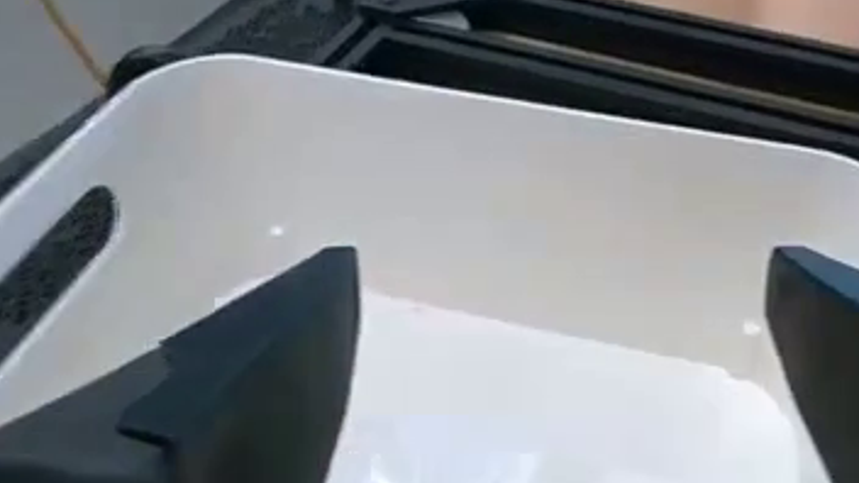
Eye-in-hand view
Q1. Where's the white basket seen at column 572, row 411 relative to the claw, left or right?
A1. right

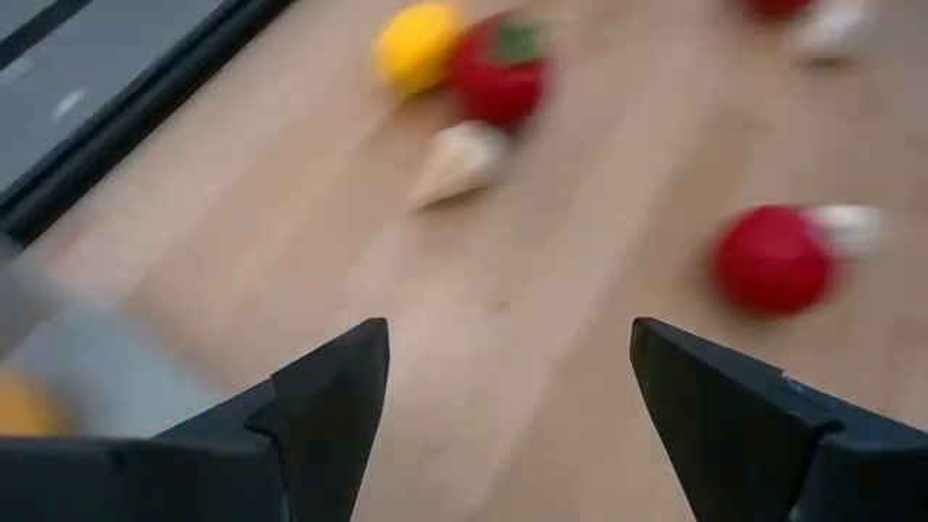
Q2. Where's the yellow lemon seen at column 424, row 29 relative to the claw, left or right?
A2. left

